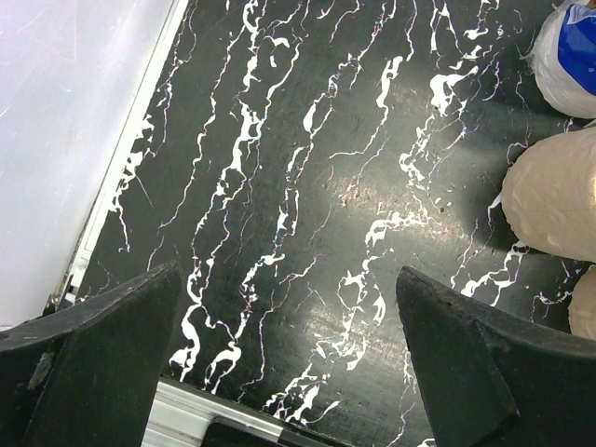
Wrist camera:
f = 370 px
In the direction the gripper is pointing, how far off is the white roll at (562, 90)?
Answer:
0.213 m
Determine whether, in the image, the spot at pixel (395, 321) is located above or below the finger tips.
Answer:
Below
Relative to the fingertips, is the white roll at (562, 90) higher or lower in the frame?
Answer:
Higher
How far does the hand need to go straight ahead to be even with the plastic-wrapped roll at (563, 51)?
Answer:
0.211 m
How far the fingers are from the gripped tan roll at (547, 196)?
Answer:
0.251 m
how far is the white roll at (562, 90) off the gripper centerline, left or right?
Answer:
Right: 0.236 m
